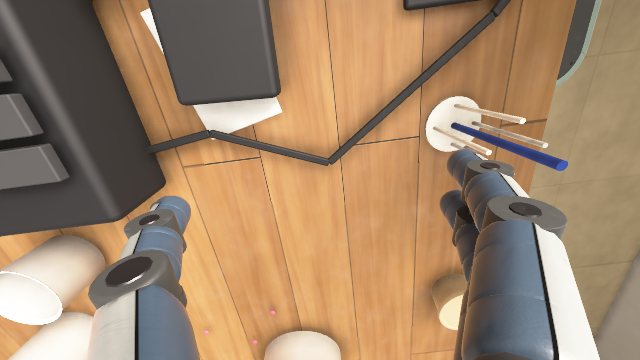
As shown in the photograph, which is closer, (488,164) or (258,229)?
(488,164)

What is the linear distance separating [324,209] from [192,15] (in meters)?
0.329

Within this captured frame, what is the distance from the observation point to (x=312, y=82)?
0.357 meters

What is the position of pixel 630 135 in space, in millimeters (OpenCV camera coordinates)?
(1474, -211, 1159)

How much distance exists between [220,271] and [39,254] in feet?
0.917

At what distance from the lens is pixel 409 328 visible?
1.908ft

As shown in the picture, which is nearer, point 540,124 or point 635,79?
point 540,124

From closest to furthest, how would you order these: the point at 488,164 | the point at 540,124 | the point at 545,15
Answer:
1. the point at 488,164
2. the point at 545,15
3. the point at 540,124

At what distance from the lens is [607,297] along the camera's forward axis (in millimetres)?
1604

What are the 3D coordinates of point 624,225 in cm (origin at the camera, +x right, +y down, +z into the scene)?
(171.0, 25.6, 137.2)

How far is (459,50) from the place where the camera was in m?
0.324

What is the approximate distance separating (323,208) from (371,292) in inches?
9.32

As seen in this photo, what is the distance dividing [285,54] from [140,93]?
0.721 ft

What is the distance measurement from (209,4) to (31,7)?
16.3cm

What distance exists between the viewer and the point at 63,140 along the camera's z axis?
26.1 cm

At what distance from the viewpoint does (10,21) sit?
0.221 m

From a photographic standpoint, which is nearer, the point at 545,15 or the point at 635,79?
the point at 545,15

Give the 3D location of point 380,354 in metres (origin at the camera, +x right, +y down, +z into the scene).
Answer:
(0.153, 0.442, 0.618)

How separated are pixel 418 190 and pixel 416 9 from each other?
0.890ft

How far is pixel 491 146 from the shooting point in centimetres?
40.4

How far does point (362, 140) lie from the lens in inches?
15.50

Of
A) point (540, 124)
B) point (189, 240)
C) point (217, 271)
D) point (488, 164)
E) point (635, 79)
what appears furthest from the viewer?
point (635, 79)

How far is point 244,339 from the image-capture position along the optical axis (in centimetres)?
58.1
